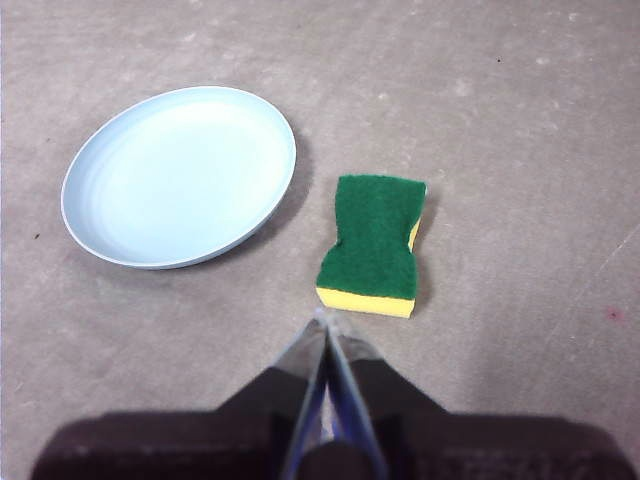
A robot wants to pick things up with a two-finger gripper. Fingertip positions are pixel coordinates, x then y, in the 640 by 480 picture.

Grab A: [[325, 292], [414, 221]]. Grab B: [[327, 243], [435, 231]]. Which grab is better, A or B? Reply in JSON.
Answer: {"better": "B", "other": "too_narrow"}

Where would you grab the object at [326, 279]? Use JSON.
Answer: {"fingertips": [[323, 244], [428, 255]]}

